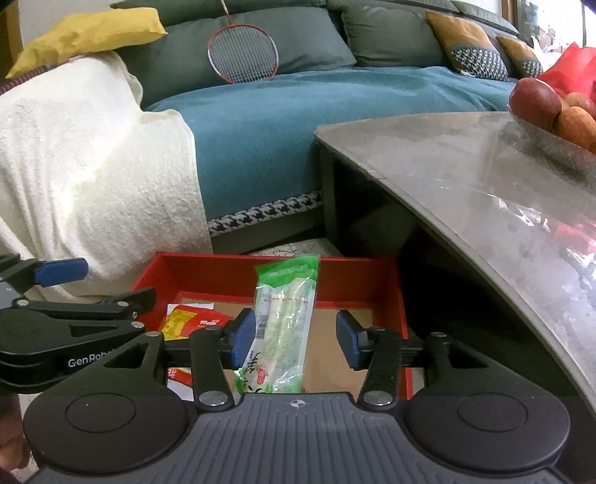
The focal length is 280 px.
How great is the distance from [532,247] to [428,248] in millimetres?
82

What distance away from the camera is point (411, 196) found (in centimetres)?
19.5

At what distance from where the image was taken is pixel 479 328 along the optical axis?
0.540ft

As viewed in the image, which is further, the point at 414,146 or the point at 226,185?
the point at 226,185

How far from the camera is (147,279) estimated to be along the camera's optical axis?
0.965 feet

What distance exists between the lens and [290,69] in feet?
2.326

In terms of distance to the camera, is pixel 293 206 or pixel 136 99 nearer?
pixel 293 206

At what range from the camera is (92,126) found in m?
0.331

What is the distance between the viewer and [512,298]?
119 mm

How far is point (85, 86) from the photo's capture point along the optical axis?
0.312 meters

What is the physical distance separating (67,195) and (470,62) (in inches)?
50.54

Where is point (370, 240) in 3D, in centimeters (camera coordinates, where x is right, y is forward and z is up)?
(8.2, 30.6, 1.3)

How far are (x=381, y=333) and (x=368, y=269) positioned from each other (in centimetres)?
19.3

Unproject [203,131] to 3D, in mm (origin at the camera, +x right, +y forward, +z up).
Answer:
(-123, 324, 157)

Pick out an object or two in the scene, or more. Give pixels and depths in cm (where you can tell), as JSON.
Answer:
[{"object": "fruit bowl", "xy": [551, 115]}, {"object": "low coffee table", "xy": [484, 178], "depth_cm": 20.9}]

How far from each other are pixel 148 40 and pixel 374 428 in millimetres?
726

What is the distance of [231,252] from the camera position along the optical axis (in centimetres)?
37.2

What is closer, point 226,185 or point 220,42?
point 226,185
